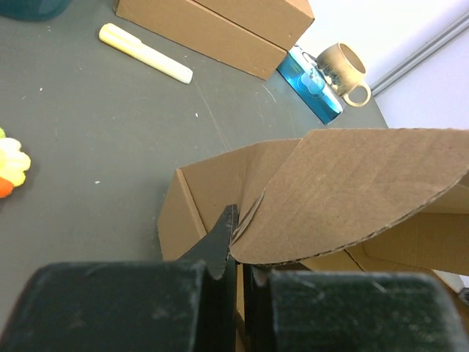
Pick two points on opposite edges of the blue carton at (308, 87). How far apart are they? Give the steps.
Physical size ≈ 5.4 cm
Opposite edges: (299, 95), (322, 76)
Size in pixels = √((322 - 299)² + (95 - 76)²) = 30 px
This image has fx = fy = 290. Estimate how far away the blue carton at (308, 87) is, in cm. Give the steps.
Distance from the camera = focal length · physical size / size in pixels = 290 · 5.4 / 30 = 52.2 cm
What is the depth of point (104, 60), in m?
0.328
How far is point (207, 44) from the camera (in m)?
0.429
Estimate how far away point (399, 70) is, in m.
0.813
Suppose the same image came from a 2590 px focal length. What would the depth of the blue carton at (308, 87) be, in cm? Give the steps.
Distance from the camera = focal length · physical size / size in pixels = 2590 · 5.4 / 30 = 466.2 cm
